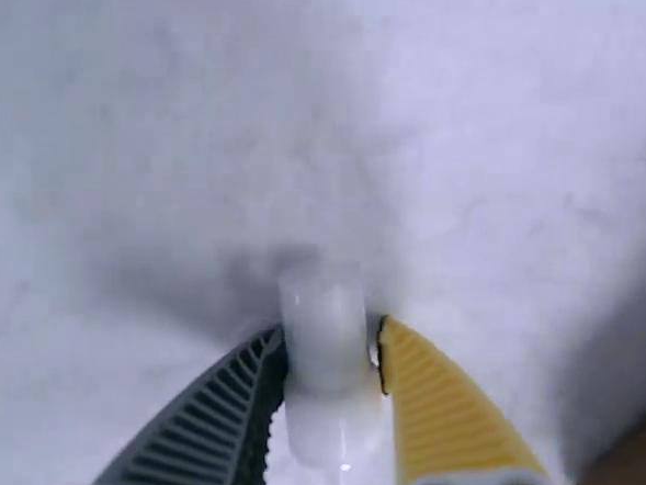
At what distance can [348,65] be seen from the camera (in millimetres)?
108

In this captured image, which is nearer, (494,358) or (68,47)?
(68,47)

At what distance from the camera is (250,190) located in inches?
4.42

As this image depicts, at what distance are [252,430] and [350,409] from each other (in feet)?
0.080

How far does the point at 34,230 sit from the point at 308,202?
0.196ft

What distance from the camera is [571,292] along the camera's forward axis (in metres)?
0.128

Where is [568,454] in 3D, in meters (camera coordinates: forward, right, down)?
(0.142, 0.071, 0.061)

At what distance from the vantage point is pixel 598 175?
12.1 cm

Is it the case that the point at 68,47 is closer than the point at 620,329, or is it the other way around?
the point at 68,47

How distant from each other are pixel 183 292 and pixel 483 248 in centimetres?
7.3

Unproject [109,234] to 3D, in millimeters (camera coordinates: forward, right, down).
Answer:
(111, -47, -2)

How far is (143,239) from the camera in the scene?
112 mm

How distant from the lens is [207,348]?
121 mm

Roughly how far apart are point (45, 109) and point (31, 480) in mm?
90

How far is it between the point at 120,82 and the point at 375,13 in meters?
0.055

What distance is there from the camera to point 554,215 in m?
0.122

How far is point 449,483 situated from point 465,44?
0.088m

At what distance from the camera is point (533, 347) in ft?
0.431

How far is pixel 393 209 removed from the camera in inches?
4.61

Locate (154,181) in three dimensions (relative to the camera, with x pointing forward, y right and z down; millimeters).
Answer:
(109, -37, -13)
